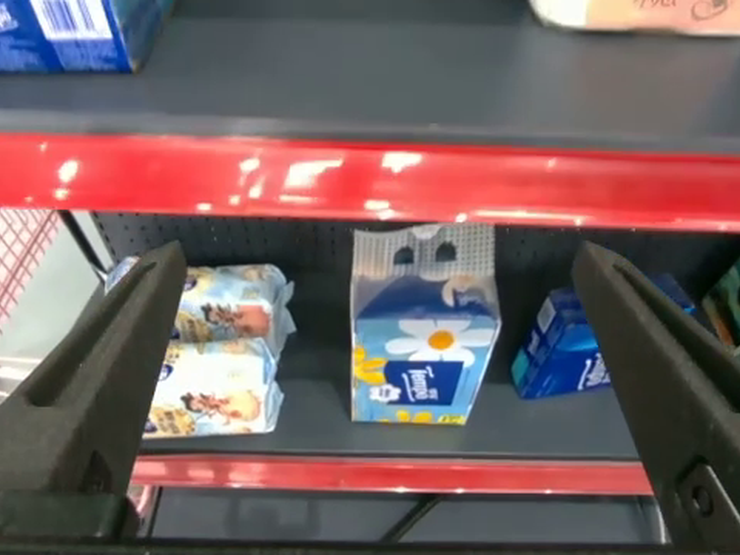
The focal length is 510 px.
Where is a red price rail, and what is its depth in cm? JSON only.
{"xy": [355, 170], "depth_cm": 25.2}
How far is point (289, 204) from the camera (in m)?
0.26
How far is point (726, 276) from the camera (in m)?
0.66
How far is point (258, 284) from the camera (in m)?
0.61
